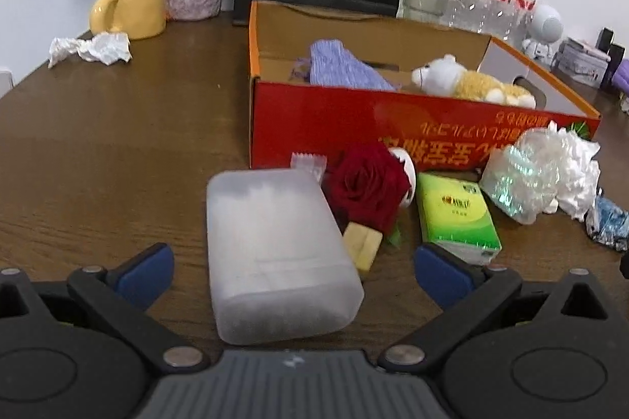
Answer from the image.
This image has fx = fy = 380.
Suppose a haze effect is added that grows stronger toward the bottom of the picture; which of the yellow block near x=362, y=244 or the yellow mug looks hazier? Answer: The yellow block
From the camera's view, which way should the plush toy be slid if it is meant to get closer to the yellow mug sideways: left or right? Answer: Left
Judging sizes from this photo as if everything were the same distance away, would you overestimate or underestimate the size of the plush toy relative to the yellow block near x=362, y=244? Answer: Underestimate
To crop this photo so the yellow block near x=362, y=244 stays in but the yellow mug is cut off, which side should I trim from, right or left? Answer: Left
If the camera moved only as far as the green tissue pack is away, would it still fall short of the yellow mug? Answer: Yes
